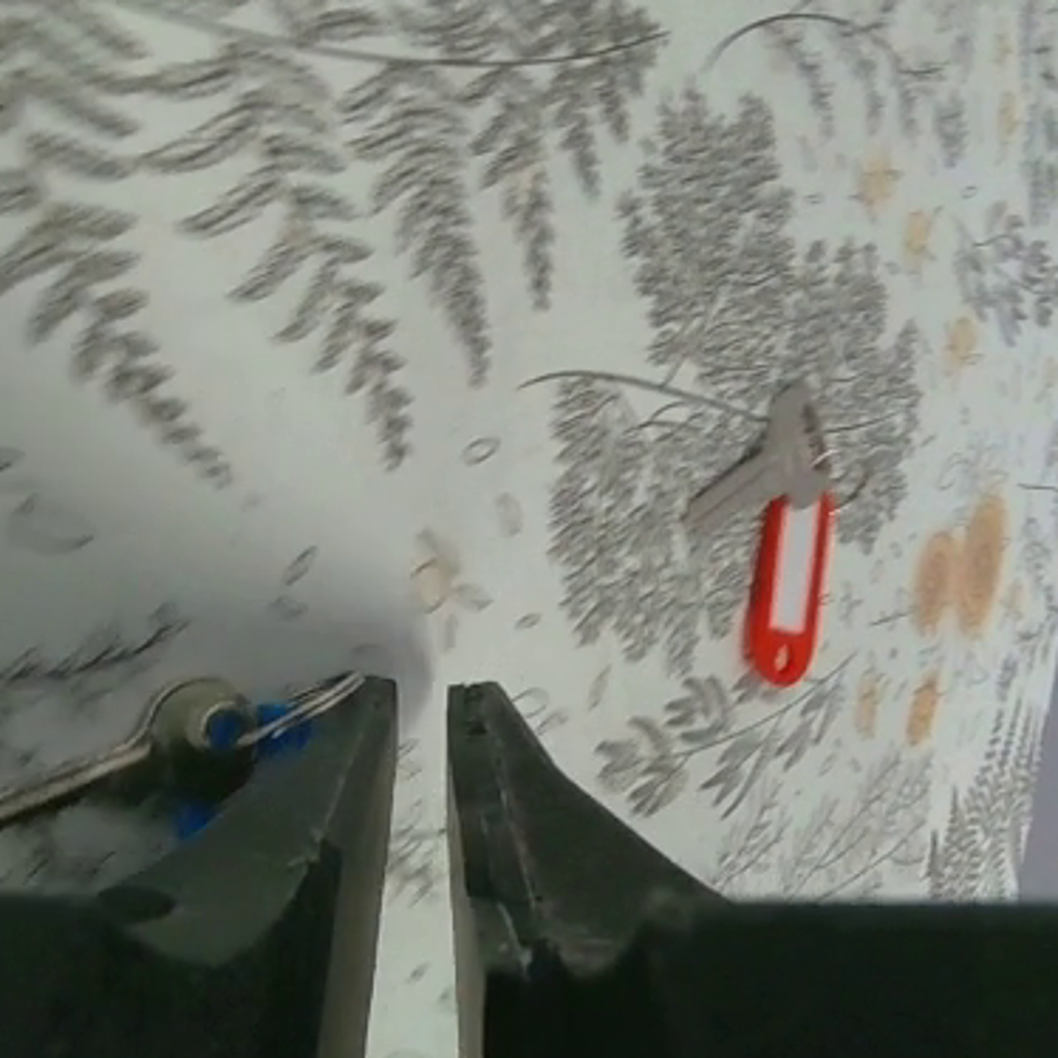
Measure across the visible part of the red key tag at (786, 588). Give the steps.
True span ~ 3.7 cm
Endpoints: (774, 682), (798, 508)
Span in the image = sqrt((798 - 774)**2 + (682 - 508)**2) = 176 px
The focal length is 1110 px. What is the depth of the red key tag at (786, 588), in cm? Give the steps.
Distance = focal length * true span / span in the image = 1110 * 3.7 / 176 = 23.3 cm
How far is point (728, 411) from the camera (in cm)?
21.3
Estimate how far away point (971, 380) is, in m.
0.31
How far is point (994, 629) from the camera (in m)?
0.36
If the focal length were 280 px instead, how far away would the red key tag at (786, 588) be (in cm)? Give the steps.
Distance = focal length * true span / span in the image = 280 * 3.7 / 176 = 5.9 cm
